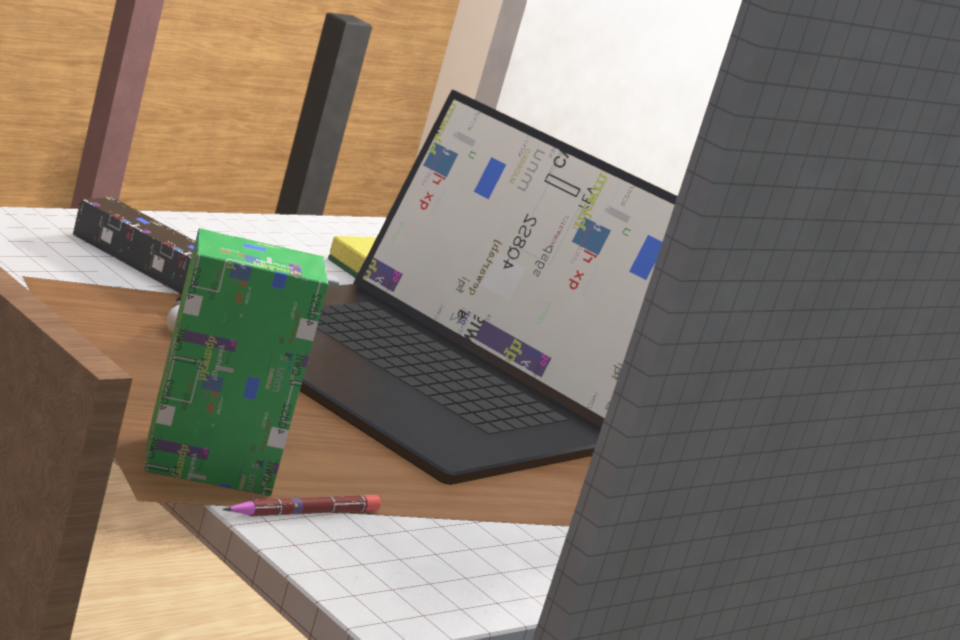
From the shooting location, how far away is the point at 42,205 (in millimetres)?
4672

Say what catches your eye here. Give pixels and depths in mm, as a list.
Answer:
- marker (307, 505): 1367 mm
- laptop (491, 301): 1775 mm

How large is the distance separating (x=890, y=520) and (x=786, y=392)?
0.202 meters

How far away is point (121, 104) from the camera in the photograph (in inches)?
112.57

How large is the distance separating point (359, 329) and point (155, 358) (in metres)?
0.236

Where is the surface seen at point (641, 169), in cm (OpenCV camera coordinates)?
(29.7, -27.7, 343.6)

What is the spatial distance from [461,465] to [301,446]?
13.1 cm

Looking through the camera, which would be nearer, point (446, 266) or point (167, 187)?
point (446, 266)

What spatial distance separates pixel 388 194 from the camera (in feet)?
17.991

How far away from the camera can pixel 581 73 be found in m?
3.225

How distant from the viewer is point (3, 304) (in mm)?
1023

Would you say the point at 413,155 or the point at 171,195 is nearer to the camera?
the point at 171,195

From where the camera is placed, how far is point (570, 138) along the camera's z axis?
3276 mm

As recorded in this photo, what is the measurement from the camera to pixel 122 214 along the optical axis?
1.787 metres

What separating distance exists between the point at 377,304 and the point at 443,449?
1.078 ft

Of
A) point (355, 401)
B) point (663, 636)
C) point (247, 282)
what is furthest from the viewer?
point (355, 401)

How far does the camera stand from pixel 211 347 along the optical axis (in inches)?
52.67

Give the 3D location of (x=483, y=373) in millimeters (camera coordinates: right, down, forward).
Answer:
(3, 49, 1726)
